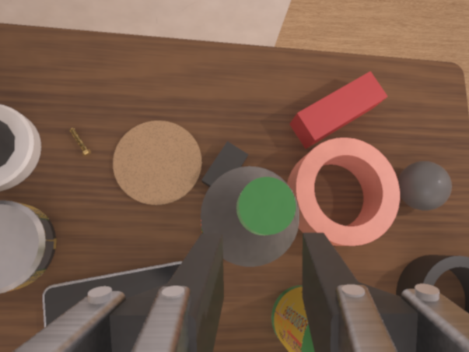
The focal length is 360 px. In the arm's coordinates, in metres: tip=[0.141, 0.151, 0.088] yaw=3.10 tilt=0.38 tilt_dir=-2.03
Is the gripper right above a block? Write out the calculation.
Block: pixel (225, 163)
Spot straight below the gripper: (234, 255)
Gap right in the picture ≈ 0.002 m
Gap up in the picture ≈ 0.093 m
Picture right, in the arm's axes = (cos(yaw), sin(yaw)) = (cos(3.10), sin(3.10)) = (-0.999, 0.042)
Picture up, in the arm's axes = (-sin(yaw), cos(yaw)) = (-0.042, -0.999)
Move = gap right × picture right + gap up × picture up = 0.002 × (-0.999, 0.042) + 0.093 × (-0.042, -0.999) = (-0.006, -0.093) m
Target = tip + move = (0.141, 0.151) + (-0.006, -0.093) = (0.135, 0.058) m
Length of the move = √((-0.006)² + (-0.093)²) = 0.093 m
Lined up (within 0.02 m)? 0.093 ≥ 0.02, so no
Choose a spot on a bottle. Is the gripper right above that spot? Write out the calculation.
Bottle: pixel (255, 212)
Spot straight below the gripper: (234, 255)
Gap right in the picture ≈ 0.006 m
Gap up in the picture ≈ 0.023 m
Picture right, in the arm's axes = (cos(yaw), sin(yaw)) = (cos(3.10), sin(3.10)) = (-0.999, 0.042)
Picture up, in the arm's axes = (-sin(yaw), cos(yaw)) = (-0.042, -0.999)
Move = gap right × picture right + gap up × picture up = 0.006 × (-0.999, 0.042) + 0.023 × (-0.042, -0.999) = (-0.007, -0.023) m
Target = tip + move = (0.141, 0.151) + (-0.007, -0.023) = (0.134, 0.128) m
Length of the move = √((-0.007)² + (-0.023)²) = 0.024 m
Lined up (within 0.02 m)? 0.024 ≥ 0.02, so no
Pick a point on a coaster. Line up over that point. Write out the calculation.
Coaster: pixel (157, 163)
Spot straight below the gripper: (234, 255)
Gap right in the picture ≈ -0.072 m
Gap up in the picture ≈ 0.094 m
Picture right, in the arm's axes = (cos(yaw), sin(yaw)) = (cos(3.10), sin(3.10)) = (-0.999, 0.042)
Picture up, in the arm's axes = (-sin(yaw), cos(yaw)) = (-0.042, -0.999)
Move = gap right × picture right + gap up × picture up = -0.072 × (-0.999, 0.042) + 0.094 × (-0.042, -0.999) = (0.068, -0.097) m
Target = tip + move = (0.141, 0.151) + (0.068, -0.097) = (0.209, 0.054) m
Length of the move = √(0.068² + (-0.097)²) = 0.118 m
Lined up before moving (within 0.02 m)? 0.118 ≥ 0.02, so no
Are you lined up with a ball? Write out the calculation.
Ball: pixel (425, 185)
Spot straight below the gripper: (234, 255)
Gap right in the picture ≈ 0.214 m
Gap up in the picture ≈ 0.066 m
Picture right, in the arm's axes = (cos(yaw), sin(yaw)) = (cos(3.10), sin(3.10)) = (-0.999, 0.042)
Picture up, in the arm's axes = (-sin(yaw), cos(yaw)) = (-0.042, -0.999)
Move = gap right × picture right + gap up × picture up = 0.214 × (-0.999, 0.042) + 0.066 × (-0.042, -0.999) = (-0.217, -0.057) m
Target = tip + move = (0.141, 0.151) + (-0.217, -0.057) = (-0.076, 0.094) m
Length of the move = √((-0.217)² + (-0.057)²) = 0.224 m
Lined up (within 0.02 m)? 0.224 ≥ 0.02, so no
